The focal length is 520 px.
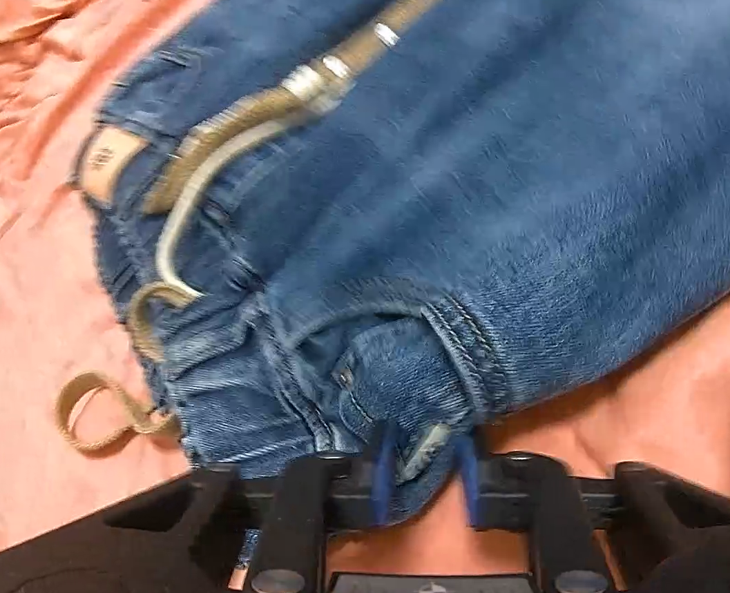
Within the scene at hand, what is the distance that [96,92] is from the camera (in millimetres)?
387

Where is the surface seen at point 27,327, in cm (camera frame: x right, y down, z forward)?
(-23.3, 1.9, 29.6)

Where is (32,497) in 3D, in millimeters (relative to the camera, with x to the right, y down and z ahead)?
(-194, 111, 231)

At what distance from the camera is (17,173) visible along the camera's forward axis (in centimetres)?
43.3

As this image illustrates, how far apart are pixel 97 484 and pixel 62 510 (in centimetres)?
3.6

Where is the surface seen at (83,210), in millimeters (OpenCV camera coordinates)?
(-195, -59, 312)

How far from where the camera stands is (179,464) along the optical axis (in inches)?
7.78

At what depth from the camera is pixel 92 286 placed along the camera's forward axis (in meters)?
0.274

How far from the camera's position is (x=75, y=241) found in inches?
11.91

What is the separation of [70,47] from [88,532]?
69.5 centimetres

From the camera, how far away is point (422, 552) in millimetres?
136

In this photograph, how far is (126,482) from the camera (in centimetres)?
20.4

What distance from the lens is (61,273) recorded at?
0.297m

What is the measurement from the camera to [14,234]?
1.214ft

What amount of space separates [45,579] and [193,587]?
2.3 centimetres
